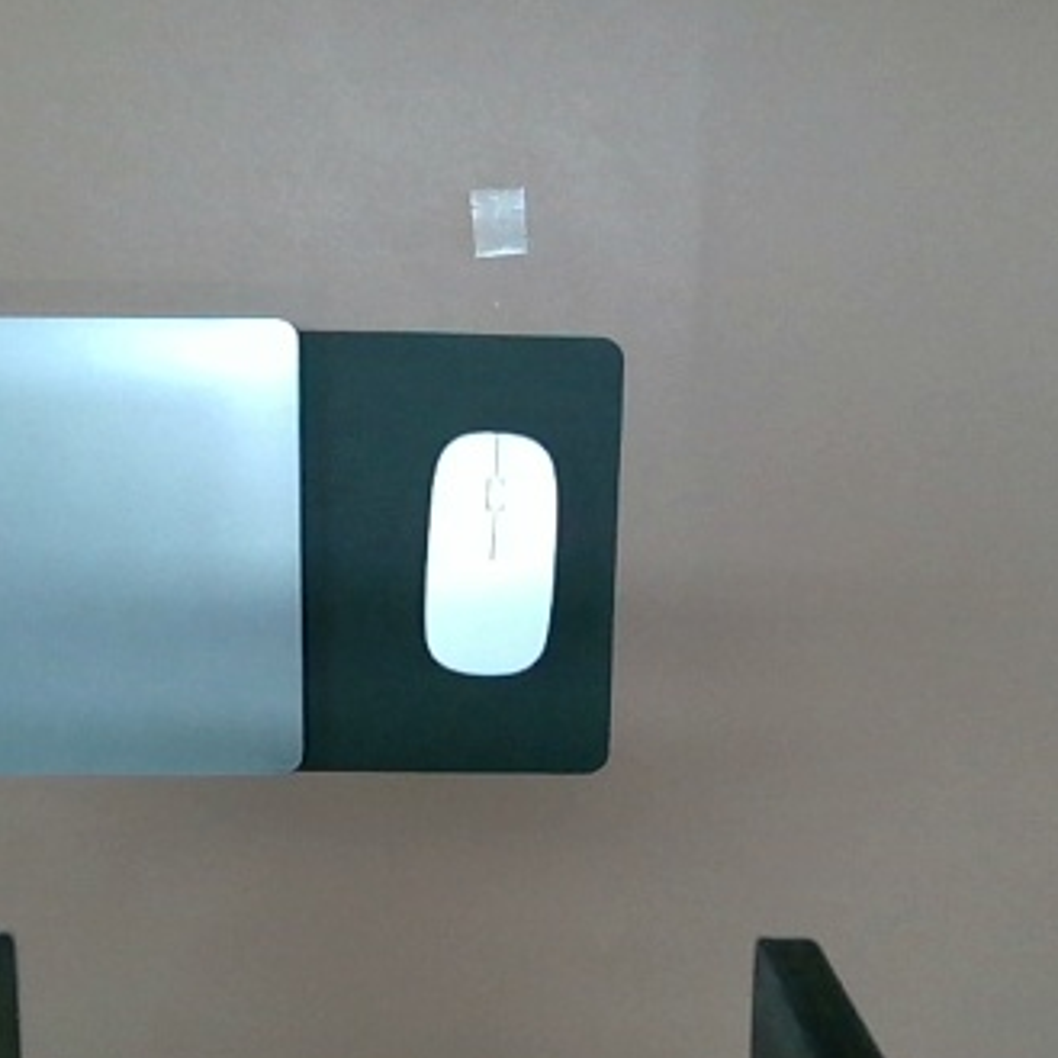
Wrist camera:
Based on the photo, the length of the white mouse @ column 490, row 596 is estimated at 11.4 centimetres.
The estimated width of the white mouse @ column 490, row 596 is 5.8 centimetres.
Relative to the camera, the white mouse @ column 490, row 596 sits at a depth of 58.5 centimetres.
